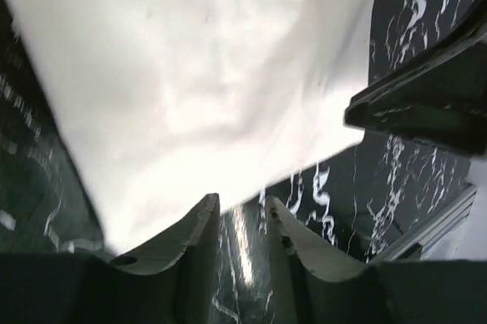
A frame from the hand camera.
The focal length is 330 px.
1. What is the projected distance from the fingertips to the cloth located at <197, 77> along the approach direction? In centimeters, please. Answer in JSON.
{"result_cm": 7.8}
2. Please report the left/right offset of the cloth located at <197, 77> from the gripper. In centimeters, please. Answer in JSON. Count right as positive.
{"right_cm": -2.7}
